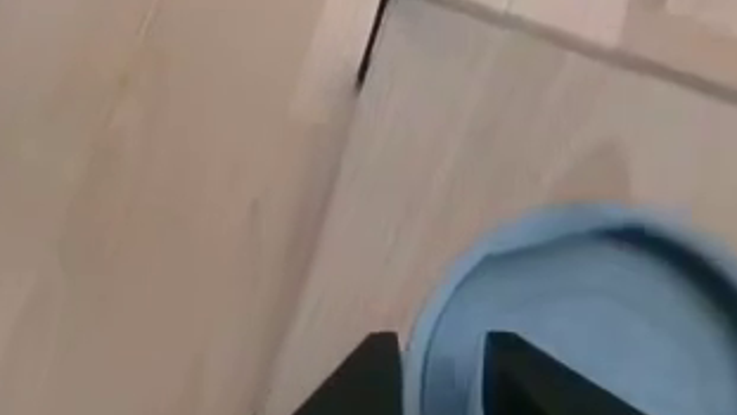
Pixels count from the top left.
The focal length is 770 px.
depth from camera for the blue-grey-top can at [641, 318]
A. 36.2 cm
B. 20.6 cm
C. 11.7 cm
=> C
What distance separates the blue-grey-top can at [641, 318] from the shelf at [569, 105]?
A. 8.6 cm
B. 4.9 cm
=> A
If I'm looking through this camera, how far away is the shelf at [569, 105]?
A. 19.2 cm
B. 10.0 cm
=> A
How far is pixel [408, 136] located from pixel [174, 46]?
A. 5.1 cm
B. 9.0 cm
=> B
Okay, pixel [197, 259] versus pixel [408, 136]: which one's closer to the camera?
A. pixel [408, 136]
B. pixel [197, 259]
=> A
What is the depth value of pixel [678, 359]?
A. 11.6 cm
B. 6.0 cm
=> A
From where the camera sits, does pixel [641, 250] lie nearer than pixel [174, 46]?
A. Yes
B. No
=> A
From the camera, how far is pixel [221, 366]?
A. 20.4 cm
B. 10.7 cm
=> A
